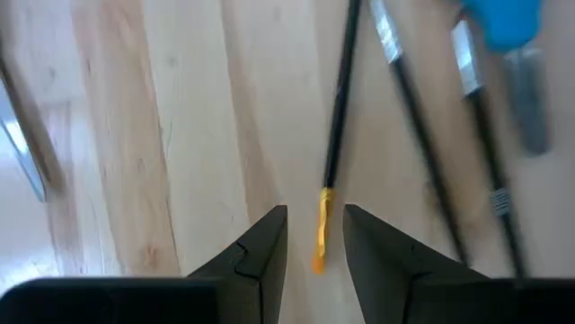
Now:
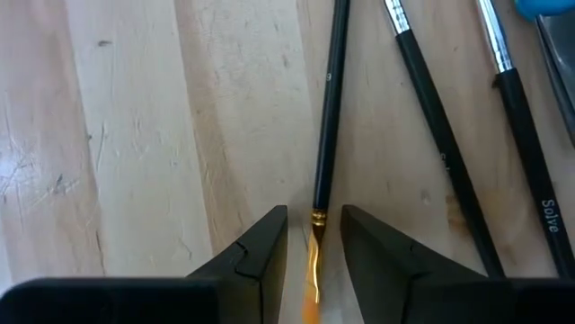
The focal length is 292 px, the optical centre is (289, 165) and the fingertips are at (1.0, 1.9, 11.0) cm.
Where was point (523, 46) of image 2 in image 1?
[492, 69]
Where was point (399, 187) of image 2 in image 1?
[388, 175]
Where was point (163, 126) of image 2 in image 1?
[215, 123]
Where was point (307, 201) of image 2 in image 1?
[319, 181]
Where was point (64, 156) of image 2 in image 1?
[143, 143]
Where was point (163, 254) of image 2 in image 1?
[213, 217]
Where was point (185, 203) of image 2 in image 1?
[229, 181]
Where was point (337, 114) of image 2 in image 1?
[342, 121]
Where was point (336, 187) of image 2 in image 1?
[340, 172]
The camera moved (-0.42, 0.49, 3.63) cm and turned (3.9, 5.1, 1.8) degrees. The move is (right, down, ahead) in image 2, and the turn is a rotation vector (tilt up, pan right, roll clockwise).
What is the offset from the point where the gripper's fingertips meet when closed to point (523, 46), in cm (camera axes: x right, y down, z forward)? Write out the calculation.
Match in image 1: (492, 69)
Lens distortion: small
Without the rotation = (492, 69) rotated by (-3.9, -5.1, -1.8) degrees = (450, 90)
Disparity in x = 450 - 523 = -73 px
Pixels from centre = 450 - 289 = 161 px
Depth = (focal length · move right - pixels from centre · move ahead) / disparity = (292 · (-0.42) - 161 · 3.63) / (-73) = (-122.64 - 584.43) / (-73) = -707.07 / (-73) = 9.7 cm
Right of the camera ≈ 7.9 cm
Down from the camera ≈ -4.0 cm
From the fingertips = (right, down, depth) - fingertips = (7.9, -4.0, 9.7) - (1.0, 1.9, 11.0) = (6.9, -5.9, -1.3) cm
Between the fingers? no
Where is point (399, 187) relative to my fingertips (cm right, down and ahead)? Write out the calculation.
Match in image 1: (388, 175)
Lens distortion: small
Without the rotation = (388, 175) rotated by (-3.9, -5.1, -1.8) degrees = (361, 192)
Disparity in x = 361 - 399 = -38 px
Pixels from centre = 361 - 289 = 72 px
Depth = (focal length · move right - pixels from centre · move ahead) / disparity = (292 · (-0.42) - 72 · 3.63) / (-38) = (-122.64 - 261.36) / (-38) = -384 / (-38) = 10.1 cm
Right of the camera = (x - centre x) · depth / focal length = (399 - 289) · 10.1 / 292 = 3.8 cm
Down from the camera = (y - centre y) · depth / focal length = (187 - 165) · 10.1 / 292 = 0.8 cm
From the fingertips = (right, down, depth) - fingertips = (3.8, 0.8, 10.1) - (1.0, 1.9, 11.0) = (2.8, -1.1, -0.9) cm
Between the fingers? maybe
